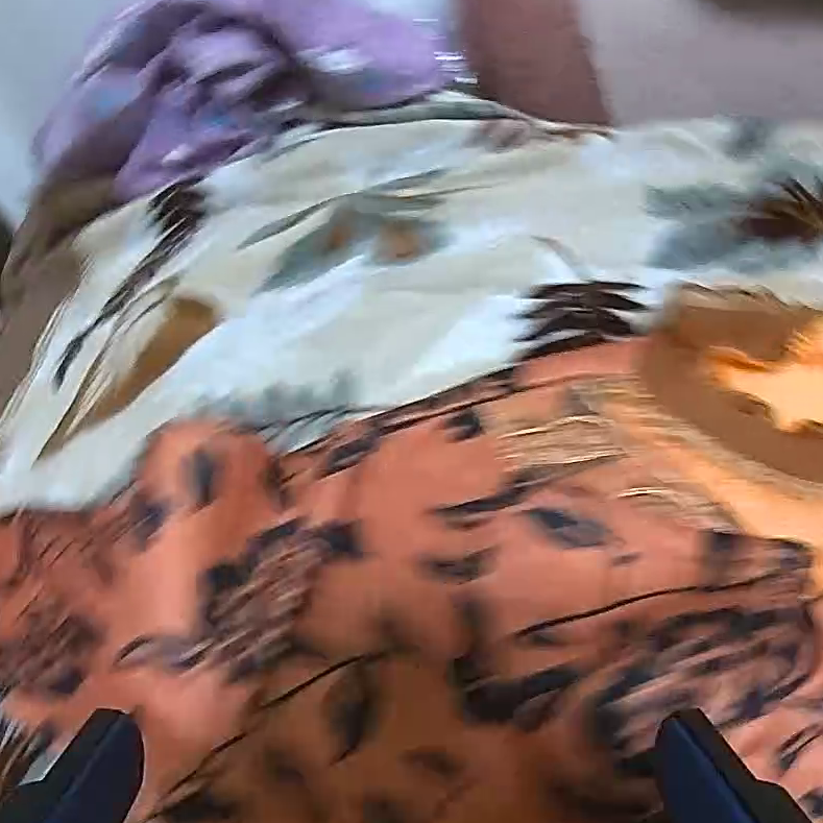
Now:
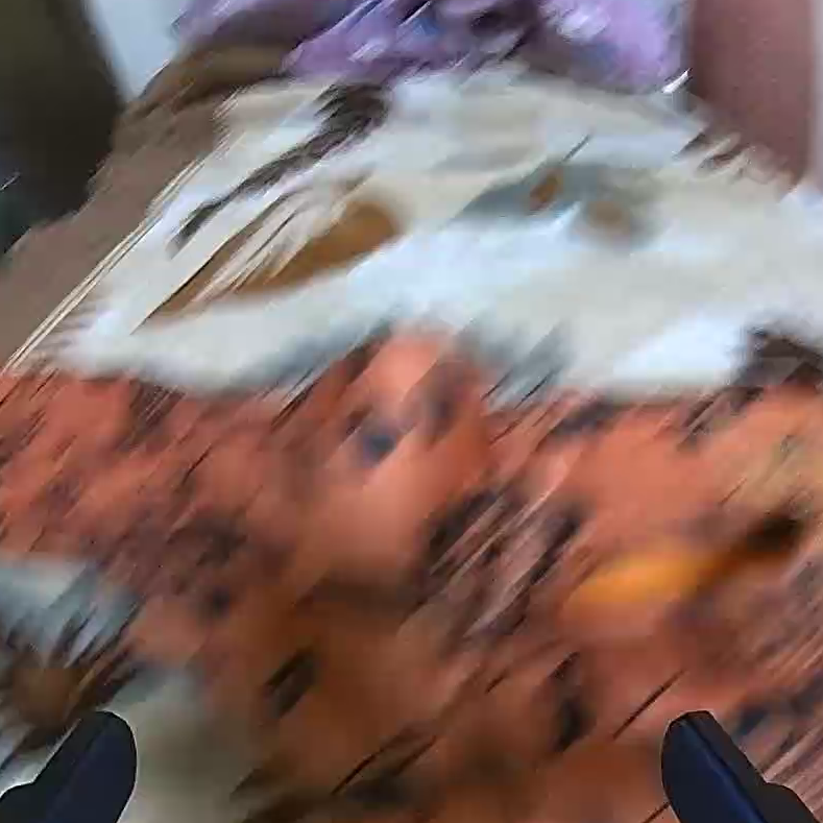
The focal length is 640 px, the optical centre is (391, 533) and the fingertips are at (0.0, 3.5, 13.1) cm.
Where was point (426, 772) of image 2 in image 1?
[229, 789]
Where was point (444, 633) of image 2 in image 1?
[224, 669]
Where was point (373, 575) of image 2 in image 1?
[163, 635]
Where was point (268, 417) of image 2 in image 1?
[110, 519]
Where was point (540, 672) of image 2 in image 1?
[317, 685]
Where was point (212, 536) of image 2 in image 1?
[73, 631]
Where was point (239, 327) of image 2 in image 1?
[101, 441]
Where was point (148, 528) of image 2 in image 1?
[38, 634]
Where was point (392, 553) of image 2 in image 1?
[176, 614]
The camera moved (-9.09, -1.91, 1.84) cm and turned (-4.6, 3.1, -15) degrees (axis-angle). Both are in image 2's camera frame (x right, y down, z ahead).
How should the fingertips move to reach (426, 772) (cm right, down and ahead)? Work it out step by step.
Match in image 1: (229, 789)
Lens distortion: significant, but it mostly cancels in the depth
With the camera's turn undone = (229, 789) rotated by (4.6, -3.1, 15) degrees = (143, 682)
Parallax in x = 143 - 426 = -283 px
Pixels from centre = 143 - 391 = -248 px
Depth = (focal length * move right - pixels from centre * move ahead) / parallax = (640 * (-9.09) - (-248) * 1.84) / (-283) = (-5817.6 - (-456.32)) / (-283) = -5361.28 / (-283) = 18.9 cm
Right of the camera ≈ 1.1 cm
Down from the camera ≈ 7.4 cm
Offset = (right, down, depth) - fingertips = (1.1, 7.4, 18.9) - (0.0, 3.5, 13.1) = (1.1, 3.9, 5.8) cm
Between the fingers? no
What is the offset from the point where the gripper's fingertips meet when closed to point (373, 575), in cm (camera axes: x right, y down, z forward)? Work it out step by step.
Match in image 1: (163, 635)
Lens distortion: small
With the camera's turn undone = (163, 635) rotated by (4.6, -3.1, 15) degrees = (113, 517)
Parallax in x = 113 - 373 = -260 px
Pixels from centre = 113 - 391 = -278 px
Depth = (focal length * move right - pixels from centre * move ahead) / parallax = (640 * (-9.09) - (-278) * 1.84) / (-260) = (-5817.6 - (-511.52)) / (-260) = -5306.08 / (-260) = 20.4 cm
Right of the camera = (x - centre x) * depth / focal length = (373 - 391) * 20.4 / 640 = -0.6 cm
Down from the camera = (y - centre y) * depth / focal length = (575 - 533) * 20.4 / 640 = 1.3 cm
Offset = (right, down, depth) - fingertips = (-0.6, 1.3, 20.4) - (0.0, 3.5, 13.1) = (-0.6, -2.2, 7.3) cm
Between the fingers? no
